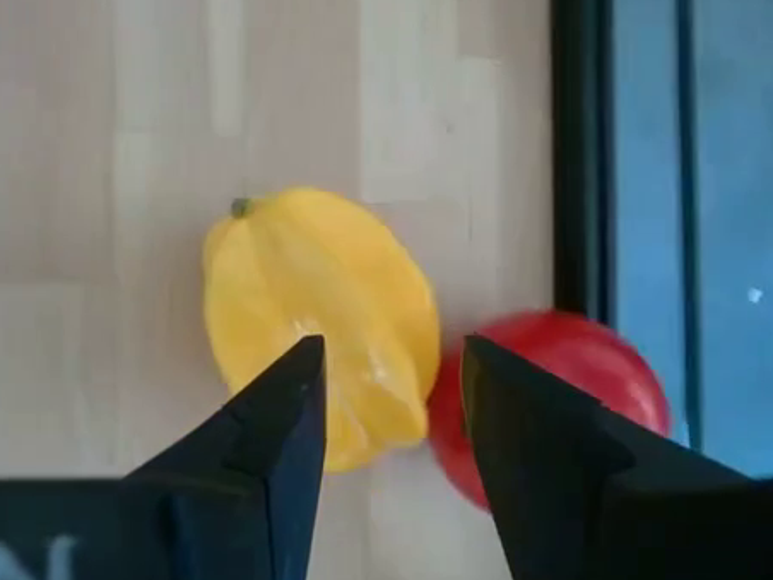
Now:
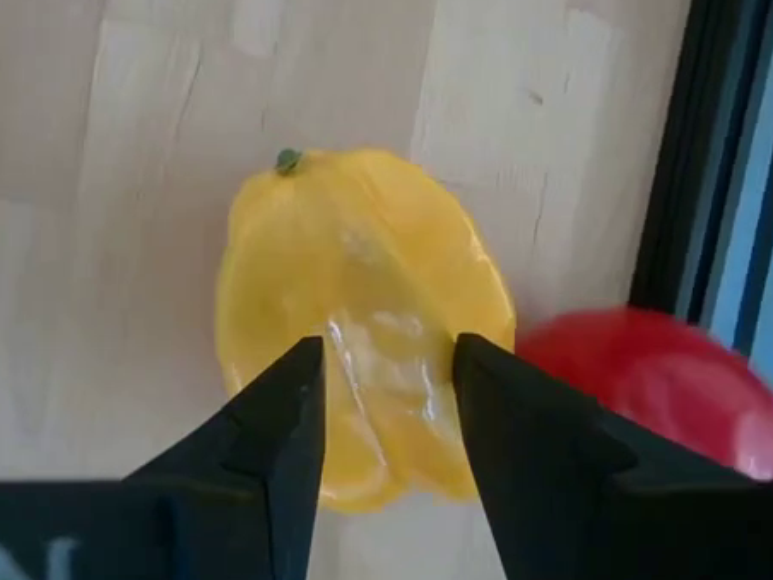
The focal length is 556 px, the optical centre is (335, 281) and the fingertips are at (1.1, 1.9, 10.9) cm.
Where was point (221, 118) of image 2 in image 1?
[212, 189]
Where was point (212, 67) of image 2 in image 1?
[198, 151]
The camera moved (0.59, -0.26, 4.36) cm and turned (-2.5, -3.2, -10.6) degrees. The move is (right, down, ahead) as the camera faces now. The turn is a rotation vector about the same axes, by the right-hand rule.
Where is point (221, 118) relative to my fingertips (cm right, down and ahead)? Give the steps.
Match in image 1: (212, 189)
Lens distortion: small
With the camera's turn undone = (212, 189) rotated by (2.5, 3.2, 10.6) degrees = (264, 147)
Disparity in x = 264 - 221 = 43 px
Pixels from centre = 264 - 335 = -71 px
Depth = (focal length * move right - pixels from centre * move ahead) / disparity = (556 * 0.59 - (-71) * 4.36) / 43 = (328.04 - (-309.56)) / 43 = 637.6 / 43 = 14.8 cm
Right of the camera = (x - centre x) * depth / focal length = (221 - 335) * 14.8 / 556 = -3.0 cm
Down from the camera = (y - centre y) * depth / focal length = (118 - 281) * 14.8 / 556 = -4.3 cm
Offset = (right, down, depth) - fingertips = (-3.0, -4.3, 14.8) - (1.1, 1.9, 10.9) = (-4.1, -6.2, 3.9) cm
Between the fingers? no
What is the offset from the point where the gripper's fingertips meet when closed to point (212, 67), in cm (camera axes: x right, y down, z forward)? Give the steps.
Match in image 1: (198, 151)
Lens distortion: small
With the camera's turn undone = (198, 151) rotated by (2.5, 3.2, 10.6) degrees = (257, 107)
Disparity in x = 257 - 212 = 45 px
Pixels from centre = 257 - 335 = -78 px
Depth = (focal length * move right - pixels from centre * move ahead) / disparity = (556 * 0.59 - (-78) * 4.36) / 45 = (328.04 - (-340.08)) / 45 = 668.12 / 45 = 14.8 cm
Right of the camera = (x - centre x) * depth / focal length = (212 - 335) * 14.8 / 556 = -3.3 cm
Down from the camera = (y - centre y) * depth / focal length = (67 - 281) * 14.8 / 556 = -5.7 cm
Offset = (right, down, depth) - fingertips = (-3.3, -5.7, 14.8) - (1.1, 1.9, 10.9) = (-4.4, -7.6, 3.9) cm
Between the fingers? no
